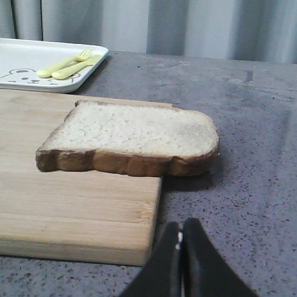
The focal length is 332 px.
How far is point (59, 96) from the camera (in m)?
0.390
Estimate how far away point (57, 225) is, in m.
0.200
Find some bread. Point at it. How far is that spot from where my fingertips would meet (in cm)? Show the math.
Where the fingertips would meet: pixel (187, 246), depth ≈ 11.7 cm
Bread: pixel (134, 139), depth ≈ 27.3 cm
Ahead = object depth - fingertip depth = 27.3 - 11.7 = 15.6 cm
Right of the fingertips ≈ -3.9 cm
Down from the fingertips ≈ -4.5 cm
Total distance = √(ahead² + right² + down²) = √(15.6² + (-3.9)² + (-4.5)²) = 16.7 cm
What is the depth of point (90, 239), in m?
0.193
